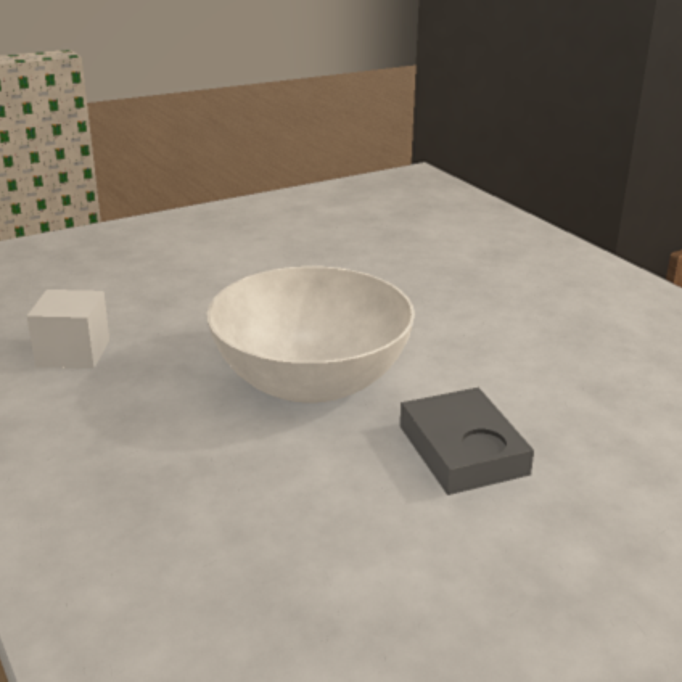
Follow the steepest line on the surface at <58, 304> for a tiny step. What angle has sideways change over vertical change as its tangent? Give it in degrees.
90
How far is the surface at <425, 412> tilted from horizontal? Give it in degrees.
0
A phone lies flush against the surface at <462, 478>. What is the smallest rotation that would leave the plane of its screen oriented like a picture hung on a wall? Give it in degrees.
0
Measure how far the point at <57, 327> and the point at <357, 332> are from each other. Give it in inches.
11.6
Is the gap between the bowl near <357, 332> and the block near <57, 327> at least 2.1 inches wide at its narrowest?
yep
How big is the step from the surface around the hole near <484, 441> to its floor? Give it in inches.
0.2
